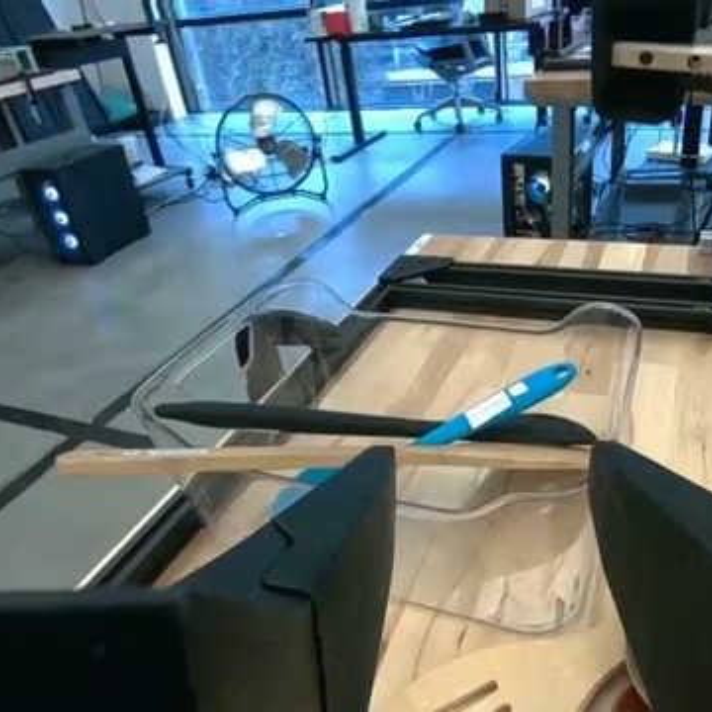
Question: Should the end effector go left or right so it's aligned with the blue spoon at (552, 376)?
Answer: right

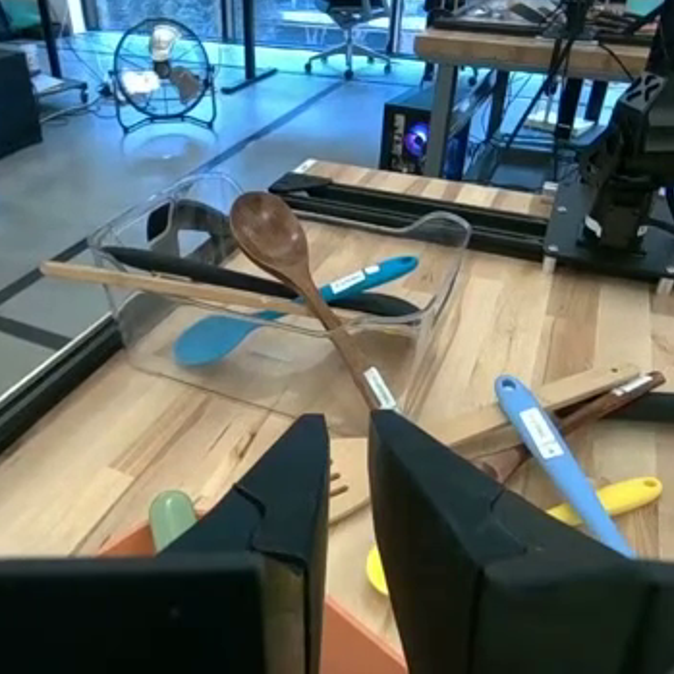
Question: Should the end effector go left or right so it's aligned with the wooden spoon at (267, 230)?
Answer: left

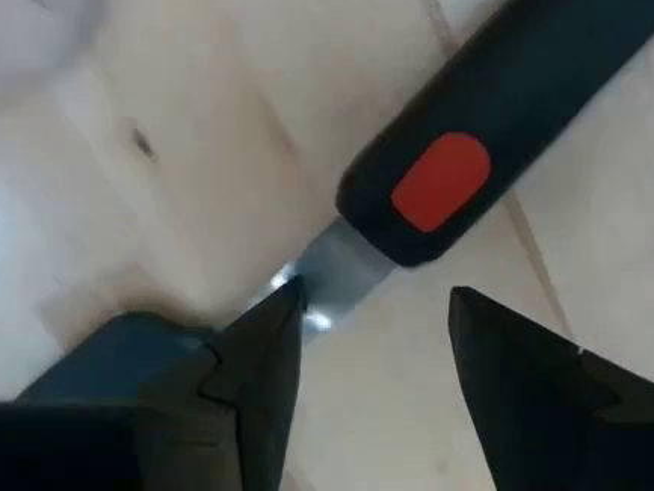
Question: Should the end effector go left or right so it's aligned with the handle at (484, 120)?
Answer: right

